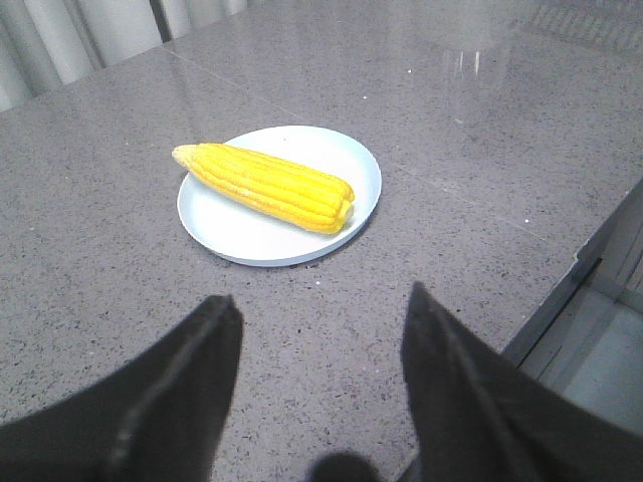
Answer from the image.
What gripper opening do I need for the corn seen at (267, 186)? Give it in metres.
0.047 metres.
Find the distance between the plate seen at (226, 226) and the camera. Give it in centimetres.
43.1 centimetres.
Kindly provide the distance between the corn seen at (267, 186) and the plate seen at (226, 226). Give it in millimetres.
57 millimetres.
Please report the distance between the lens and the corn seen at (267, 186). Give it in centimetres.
40.6 centimetres.
